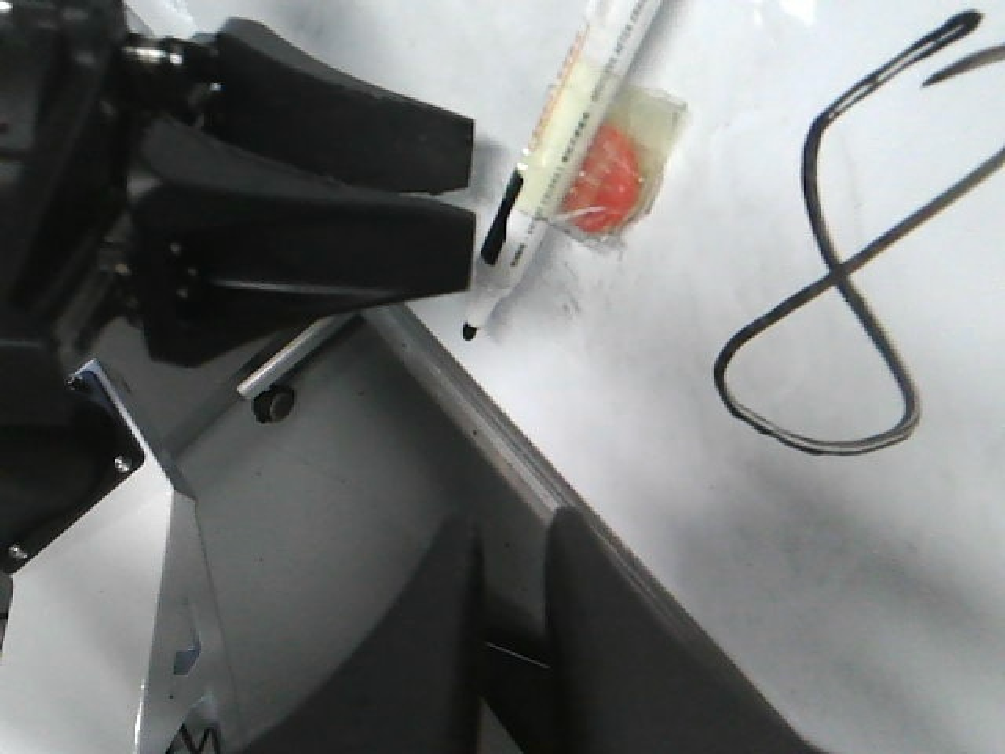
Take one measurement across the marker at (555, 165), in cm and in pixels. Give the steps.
Physical size ≈ 1.5 cm
Opposite edges: (525, 151), (575, 175)
Apparent size = sqrt((575 - 525)^2 + (175 - 151)^2) = 55 px
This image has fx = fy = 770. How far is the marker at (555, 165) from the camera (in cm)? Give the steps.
Depth = focal length * physical size / apparent size = 770 * 1.5 / 55 = 21.0 cm
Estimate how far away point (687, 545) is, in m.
0.231
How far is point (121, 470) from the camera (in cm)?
43.8
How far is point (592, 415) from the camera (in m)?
0.248
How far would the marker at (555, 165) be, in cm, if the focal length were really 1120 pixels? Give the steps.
Depth = focal length * physical size / apparent size = 1120 * 1.5 / 55 = 30.5 cm
